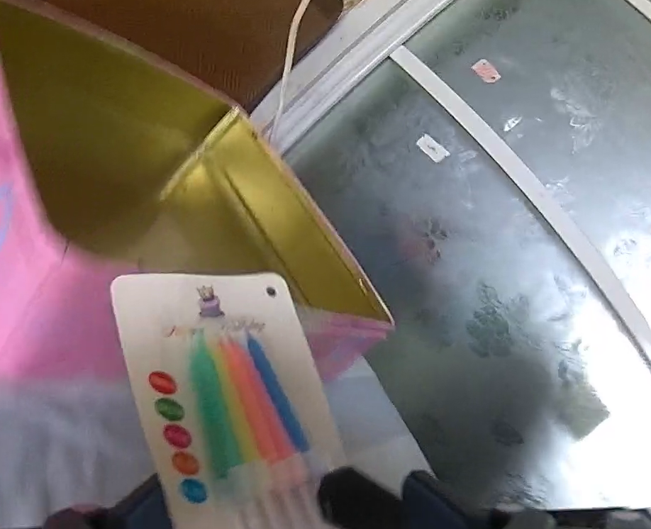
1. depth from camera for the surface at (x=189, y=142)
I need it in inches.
~20.7 in
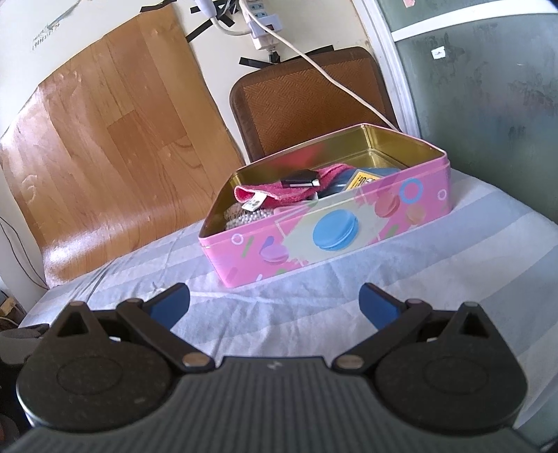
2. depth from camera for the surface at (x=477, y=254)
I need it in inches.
~7.1 in
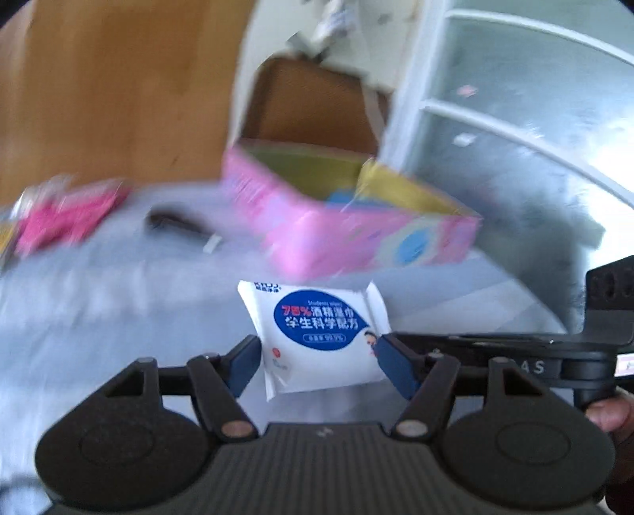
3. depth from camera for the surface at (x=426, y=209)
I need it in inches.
~19.5 in
